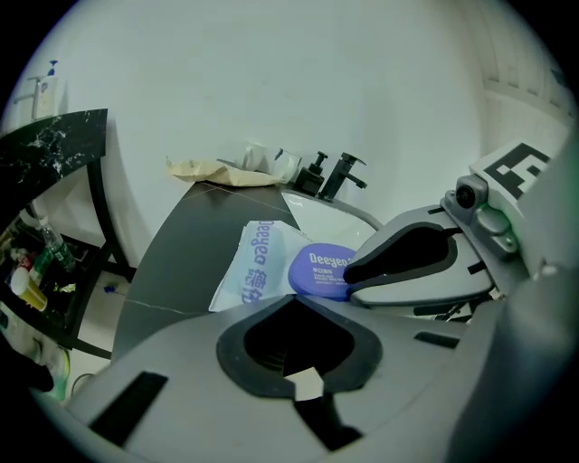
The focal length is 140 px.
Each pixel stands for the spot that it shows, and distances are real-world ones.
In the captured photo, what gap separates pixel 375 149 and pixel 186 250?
692 mm

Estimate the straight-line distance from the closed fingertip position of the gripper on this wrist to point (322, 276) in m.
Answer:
0.03

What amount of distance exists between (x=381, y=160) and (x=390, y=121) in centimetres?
17.9

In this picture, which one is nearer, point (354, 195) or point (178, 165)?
point (178, 165)

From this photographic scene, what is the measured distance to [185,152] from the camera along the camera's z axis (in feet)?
1.01

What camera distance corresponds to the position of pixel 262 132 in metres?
0.35

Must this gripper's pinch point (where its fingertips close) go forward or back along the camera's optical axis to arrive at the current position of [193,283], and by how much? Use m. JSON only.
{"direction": "back", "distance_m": 0.023}

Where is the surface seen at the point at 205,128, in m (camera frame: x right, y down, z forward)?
(-0.238, -0.282, 0.291)

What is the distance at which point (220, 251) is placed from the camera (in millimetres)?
122

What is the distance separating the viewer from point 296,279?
0.379 ft

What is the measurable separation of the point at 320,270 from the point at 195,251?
118 mm

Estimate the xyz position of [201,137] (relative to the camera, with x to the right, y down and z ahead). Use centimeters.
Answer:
(-25.5, -26.4, 30.0)

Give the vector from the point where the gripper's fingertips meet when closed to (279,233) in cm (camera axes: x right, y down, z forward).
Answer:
(-2.0, -5.0, 2.6)

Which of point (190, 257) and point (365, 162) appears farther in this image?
point (365, 162)

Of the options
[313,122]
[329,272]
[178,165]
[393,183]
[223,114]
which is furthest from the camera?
[393,183]

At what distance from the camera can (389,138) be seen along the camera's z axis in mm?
458

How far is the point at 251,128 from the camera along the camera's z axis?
1.090ft

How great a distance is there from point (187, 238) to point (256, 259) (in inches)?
2.94

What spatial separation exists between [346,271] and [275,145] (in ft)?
1.36

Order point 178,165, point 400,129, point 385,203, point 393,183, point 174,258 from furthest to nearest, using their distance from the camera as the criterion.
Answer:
point 385,203 > point 393,183 > point 400,129 > point 178,165 > point 174,258

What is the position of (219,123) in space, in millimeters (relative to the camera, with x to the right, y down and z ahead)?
(-200, -296, 295)

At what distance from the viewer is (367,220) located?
603 mm

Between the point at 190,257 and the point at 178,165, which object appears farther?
the point at 178,165

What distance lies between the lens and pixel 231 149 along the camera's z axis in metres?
0.35

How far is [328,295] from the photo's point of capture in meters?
0.11

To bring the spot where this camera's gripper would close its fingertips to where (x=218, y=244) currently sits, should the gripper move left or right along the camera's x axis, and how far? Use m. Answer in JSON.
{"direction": "left", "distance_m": 0.081}

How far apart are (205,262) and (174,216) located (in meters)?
0.07
